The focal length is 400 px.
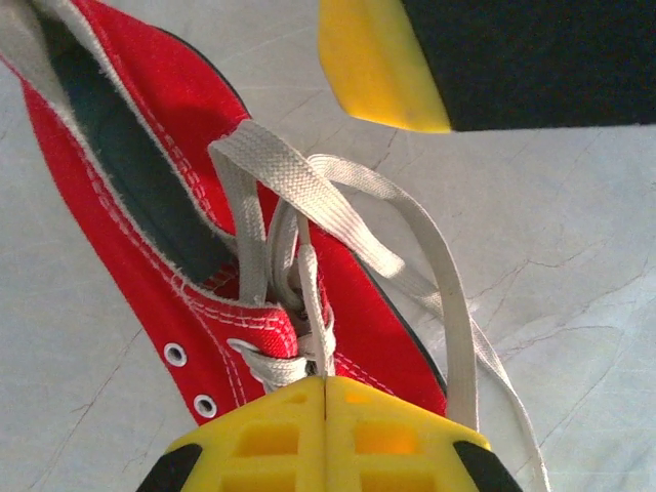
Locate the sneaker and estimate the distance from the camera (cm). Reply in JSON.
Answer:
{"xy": [132, 206], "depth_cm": 10.1}

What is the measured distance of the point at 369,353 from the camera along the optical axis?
0.144 m

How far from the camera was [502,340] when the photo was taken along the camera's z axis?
0.185 m

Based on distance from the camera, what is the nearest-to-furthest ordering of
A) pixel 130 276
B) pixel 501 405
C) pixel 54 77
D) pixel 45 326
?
pixel 54 77 → pixel 130 276 → pixel 45 326 → pixel 501 405

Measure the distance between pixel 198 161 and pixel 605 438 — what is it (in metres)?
0.226

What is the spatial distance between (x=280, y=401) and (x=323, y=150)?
0.117m

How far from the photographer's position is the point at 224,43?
16.2 cm

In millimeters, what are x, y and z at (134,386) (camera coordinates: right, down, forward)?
(-75, 56, 159)

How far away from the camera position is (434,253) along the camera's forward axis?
173 millimetres

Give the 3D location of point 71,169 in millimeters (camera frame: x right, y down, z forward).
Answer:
(-64, -20, 102)

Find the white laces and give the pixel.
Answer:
[308, 196]

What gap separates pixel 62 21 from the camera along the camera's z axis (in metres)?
0.091

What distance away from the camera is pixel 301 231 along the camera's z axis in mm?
105

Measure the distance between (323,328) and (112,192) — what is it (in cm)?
6.3

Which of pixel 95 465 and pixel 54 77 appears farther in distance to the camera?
pixel 95 465

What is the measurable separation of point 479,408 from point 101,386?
0.163 meters

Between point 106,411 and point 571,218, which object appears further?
point 571,218

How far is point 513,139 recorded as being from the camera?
18.4cm

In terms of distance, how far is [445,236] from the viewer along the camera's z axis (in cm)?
18.0
